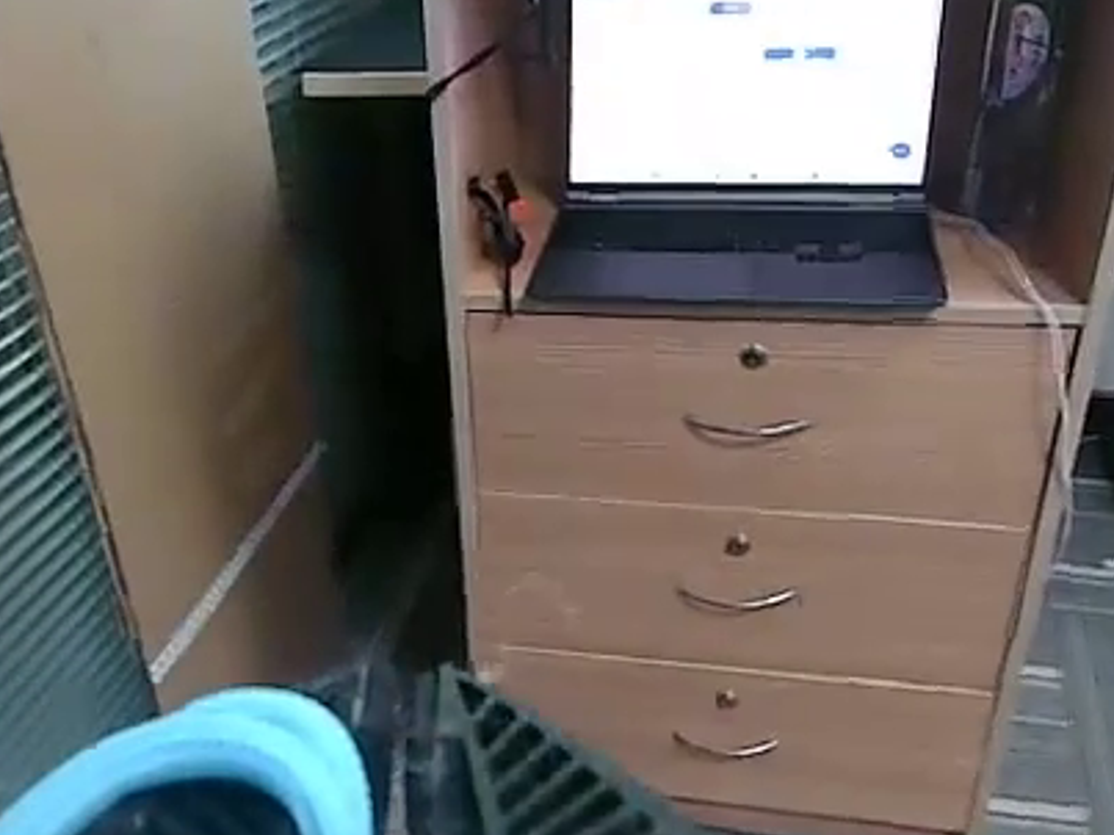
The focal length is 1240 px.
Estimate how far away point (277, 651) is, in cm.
167.4
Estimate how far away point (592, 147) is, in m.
1.33
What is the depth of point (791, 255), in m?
1.21
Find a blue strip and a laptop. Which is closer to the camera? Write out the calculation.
Blue strip: at (275, 742), depth ≈ 11.1 cm
Laptop: at (747, 78), depth ≈ 126.3 cm
Compare the depths: 11.1 < 126.3
Closer to the camera: blue strip
